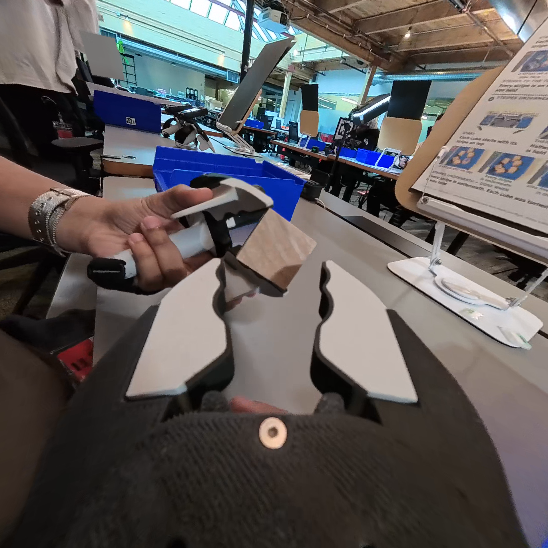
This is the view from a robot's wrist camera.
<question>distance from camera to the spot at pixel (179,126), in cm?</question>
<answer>117.5 cm.</answer>
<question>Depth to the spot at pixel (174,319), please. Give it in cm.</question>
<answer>8.5 cm.</answer>
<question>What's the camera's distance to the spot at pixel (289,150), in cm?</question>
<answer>296.0 cm.</answer>
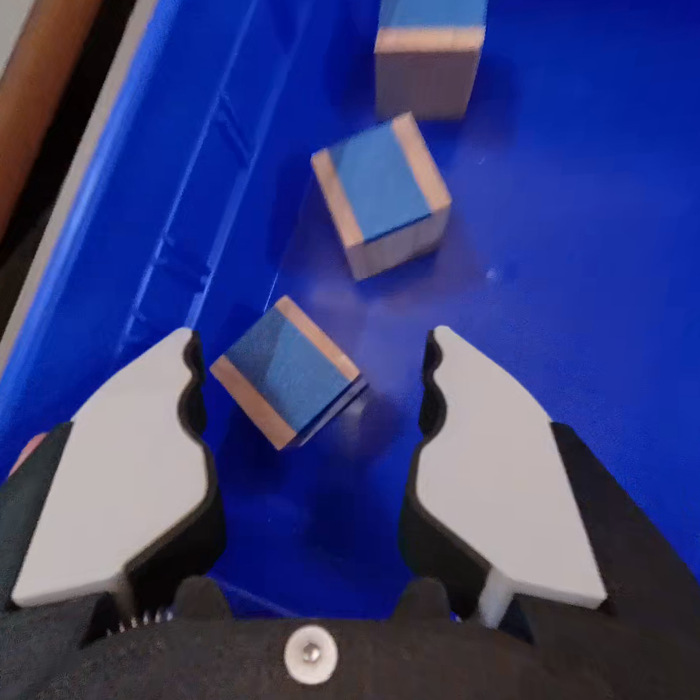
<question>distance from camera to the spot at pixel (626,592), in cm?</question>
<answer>6.3 cm.</answer>
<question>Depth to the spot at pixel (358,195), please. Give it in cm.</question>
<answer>15.6 cm.</answer>
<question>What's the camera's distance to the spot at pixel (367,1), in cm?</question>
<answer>20.6 cm.</answer>
